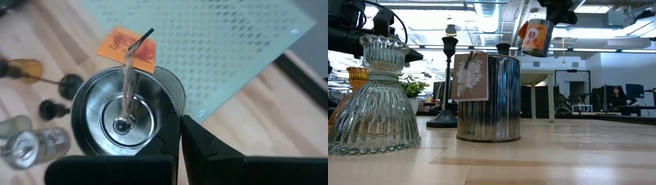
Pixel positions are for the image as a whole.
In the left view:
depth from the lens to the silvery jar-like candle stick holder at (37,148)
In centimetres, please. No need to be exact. Depth: 32 cm.
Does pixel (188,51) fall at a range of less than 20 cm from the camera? nope
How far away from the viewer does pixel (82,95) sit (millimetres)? Maybe 129 mm.
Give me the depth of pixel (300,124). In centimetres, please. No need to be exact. About 35 cm from the camera.
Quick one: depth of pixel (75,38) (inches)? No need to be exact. Estimated at 17 in.
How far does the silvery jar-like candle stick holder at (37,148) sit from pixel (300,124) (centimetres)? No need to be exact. roughly 53 cm
